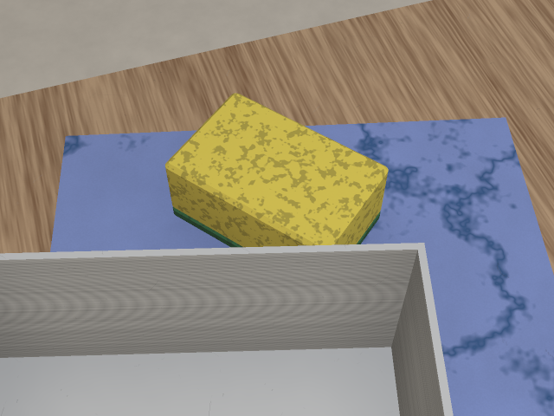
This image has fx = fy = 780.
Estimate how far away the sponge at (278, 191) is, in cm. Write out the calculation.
True span ≈ 9.9 cm
Edge pixels: (183, 144), (366, 235)
Span in the image = √((366 − 183)² + (235 − 144)²) = 204 px
Depth = focal length × true span ÷ span in the image = 780 × 9.9 ÷ 204 = 37.9 cm
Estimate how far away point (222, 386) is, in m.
0.34
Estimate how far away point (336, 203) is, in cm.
35.3
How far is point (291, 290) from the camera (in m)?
0.31
